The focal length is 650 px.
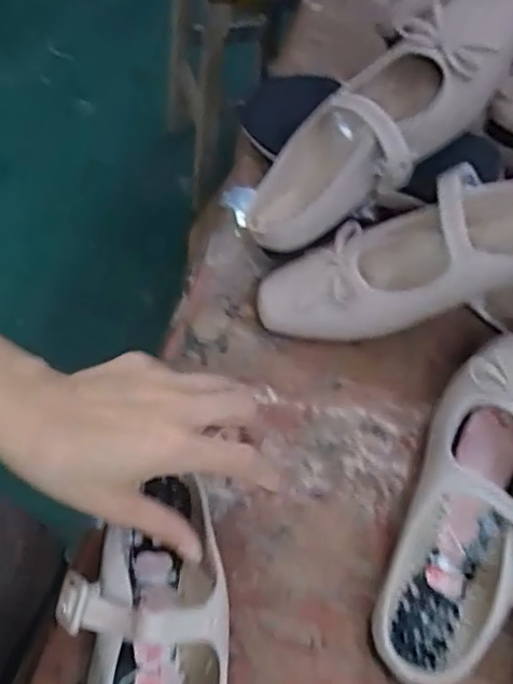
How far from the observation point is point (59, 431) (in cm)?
30.9

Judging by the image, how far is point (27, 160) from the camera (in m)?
1.641

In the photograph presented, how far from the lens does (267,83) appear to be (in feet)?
1.972

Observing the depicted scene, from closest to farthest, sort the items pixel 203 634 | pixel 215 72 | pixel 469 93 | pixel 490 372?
pixel 203 634 → pixel 490 372 → pixel 469 93 → pixel 215 72

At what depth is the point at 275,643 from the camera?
361mm

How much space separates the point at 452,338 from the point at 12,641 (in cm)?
38.4

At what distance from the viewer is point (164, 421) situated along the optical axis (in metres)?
0.328

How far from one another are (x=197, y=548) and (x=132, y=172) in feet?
4.875

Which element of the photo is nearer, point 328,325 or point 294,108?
point 328,325

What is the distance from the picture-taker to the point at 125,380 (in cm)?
33.4

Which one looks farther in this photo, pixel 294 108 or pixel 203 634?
pixel 294 108

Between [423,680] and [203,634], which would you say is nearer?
[203,634]

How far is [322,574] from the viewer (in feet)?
1.272

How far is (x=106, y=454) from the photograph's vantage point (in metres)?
0.310

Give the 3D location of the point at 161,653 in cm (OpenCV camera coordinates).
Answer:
(-5.3, 17.4, 34.3)

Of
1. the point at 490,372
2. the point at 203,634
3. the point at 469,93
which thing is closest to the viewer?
the point at 203,634

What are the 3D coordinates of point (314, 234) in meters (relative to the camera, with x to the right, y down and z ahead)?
(0.041, -0.077, 0.487)

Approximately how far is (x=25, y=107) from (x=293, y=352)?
1468 millimetres

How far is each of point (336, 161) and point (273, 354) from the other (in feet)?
0.475

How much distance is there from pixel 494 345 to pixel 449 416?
0.231 feet

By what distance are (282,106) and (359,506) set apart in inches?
14.19

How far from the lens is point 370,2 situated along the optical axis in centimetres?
77.8

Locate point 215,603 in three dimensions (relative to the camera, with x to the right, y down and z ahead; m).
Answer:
(-0.021, 0.132, 0.313)
